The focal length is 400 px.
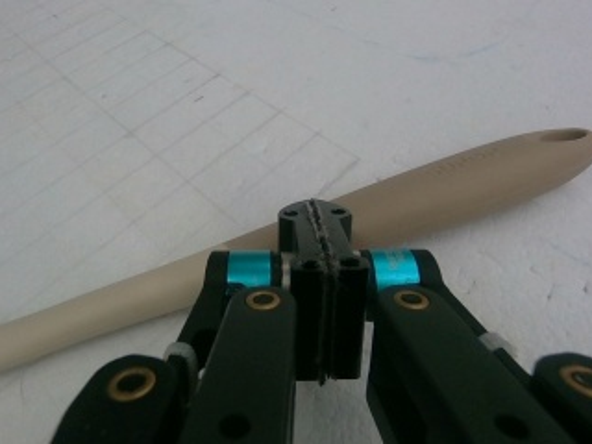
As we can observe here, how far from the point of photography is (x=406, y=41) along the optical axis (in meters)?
0.183

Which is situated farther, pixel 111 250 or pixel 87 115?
pixel 87 115

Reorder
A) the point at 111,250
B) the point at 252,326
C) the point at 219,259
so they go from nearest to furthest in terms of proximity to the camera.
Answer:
the point at 252,326, the point at 219,259, the point at 111,250

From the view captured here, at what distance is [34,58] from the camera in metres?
0.192

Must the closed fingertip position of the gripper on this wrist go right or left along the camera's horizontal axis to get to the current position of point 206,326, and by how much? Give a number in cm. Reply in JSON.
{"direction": "left", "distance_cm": 1.7}

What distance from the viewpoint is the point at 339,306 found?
0.076 m

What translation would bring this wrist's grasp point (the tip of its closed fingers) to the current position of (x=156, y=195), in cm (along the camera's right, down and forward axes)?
(-5.1, -1.6, 2.7)

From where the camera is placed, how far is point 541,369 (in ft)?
0.187

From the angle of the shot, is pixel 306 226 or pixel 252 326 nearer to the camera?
pixel 252 326

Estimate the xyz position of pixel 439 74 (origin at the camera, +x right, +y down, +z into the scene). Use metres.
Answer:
(0.059, -0.061, 0.169)

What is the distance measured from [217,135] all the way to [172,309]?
0.264 feet

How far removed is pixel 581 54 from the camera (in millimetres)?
172

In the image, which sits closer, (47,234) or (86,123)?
(47,234)

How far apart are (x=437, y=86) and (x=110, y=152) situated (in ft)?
0.436

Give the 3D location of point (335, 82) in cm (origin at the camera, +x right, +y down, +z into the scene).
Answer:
(1.6, -5.8, 16.9)

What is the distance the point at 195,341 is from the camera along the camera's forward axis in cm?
6.8

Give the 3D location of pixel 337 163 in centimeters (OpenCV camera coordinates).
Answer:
(1.4, -2.1, 14.4)

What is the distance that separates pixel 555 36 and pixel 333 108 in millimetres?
105

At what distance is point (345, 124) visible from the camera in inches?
6.10

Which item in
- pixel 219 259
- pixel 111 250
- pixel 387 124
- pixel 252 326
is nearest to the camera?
pixel 252 326

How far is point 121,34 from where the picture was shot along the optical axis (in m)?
0.200

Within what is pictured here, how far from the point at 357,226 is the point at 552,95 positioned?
11.1 centimetres

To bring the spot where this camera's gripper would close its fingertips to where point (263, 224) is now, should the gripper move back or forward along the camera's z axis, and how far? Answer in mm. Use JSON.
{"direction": "forward", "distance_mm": 18}

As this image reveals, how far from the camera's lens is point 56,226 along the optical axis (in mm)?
134

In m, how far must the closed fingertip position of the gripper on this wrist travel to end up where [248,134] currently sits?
0.061

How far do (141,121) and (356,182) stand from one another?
0.092 meters

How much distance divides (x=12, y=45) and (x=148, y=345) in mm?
200
